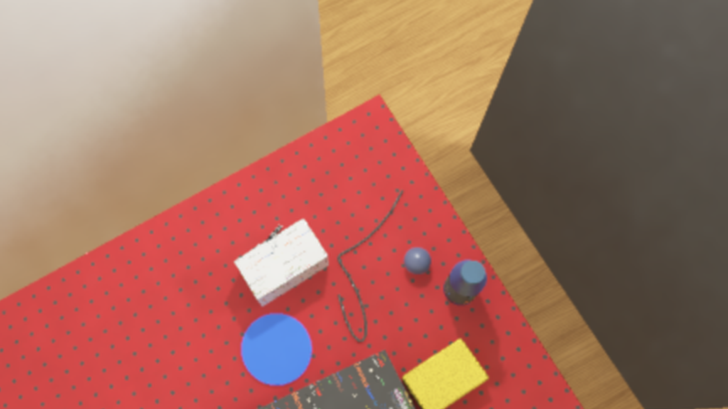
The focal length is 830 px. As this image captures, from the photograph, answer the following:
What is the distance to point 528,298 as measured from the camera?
6.605 ft

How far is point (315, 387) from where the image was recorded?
3.841 ft

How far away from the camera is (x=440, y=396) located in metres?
1.195

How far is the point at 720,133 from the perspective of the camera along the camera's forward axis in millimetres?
1120

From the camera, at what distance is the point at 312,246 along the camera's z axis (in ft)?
3.963

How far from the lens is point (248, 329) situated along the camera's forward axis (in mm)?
1242

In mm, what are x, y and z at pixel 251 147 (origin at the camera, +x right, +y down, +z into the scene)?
(-259, -132, 1905)

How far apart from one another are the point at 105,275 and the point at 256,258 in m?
0.255

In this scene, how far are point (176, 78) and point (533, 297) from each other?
102.5 cm

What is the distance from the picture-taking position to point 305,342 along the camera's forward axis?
1239mm

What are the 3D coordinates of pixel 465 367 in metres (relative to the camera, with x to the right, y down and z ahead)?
(0.137, 0.226, 1.206)

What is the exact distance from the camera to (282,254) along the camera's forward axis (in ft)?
3.950
